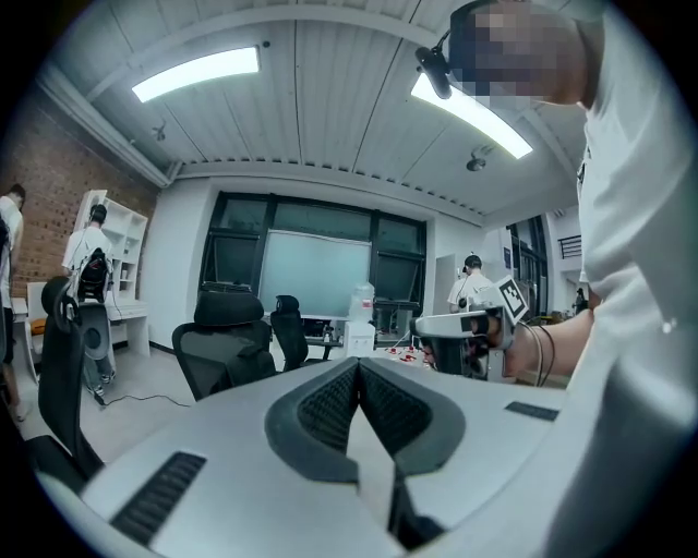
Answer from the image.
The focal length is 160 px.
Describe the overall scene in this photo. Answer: This is a wide, fisheye view of an indoor workspace with office chairs, shelving, windows and bright ceiling lights. One person stands close by on the right holding a device, while several other people stand further back in the room. The jaws of a gripper are visible in the foreground.
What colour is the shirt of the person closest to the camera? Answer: The shirt is white.
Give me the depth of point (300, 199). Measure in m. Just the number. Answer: 2.44
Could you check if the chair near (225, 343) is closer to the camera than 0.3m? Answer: No.
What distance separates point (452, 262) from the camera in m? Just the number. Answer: 2.07
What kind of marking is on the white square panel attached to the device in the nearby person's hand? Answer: It has a black-and-white, blocky square marker pattern.
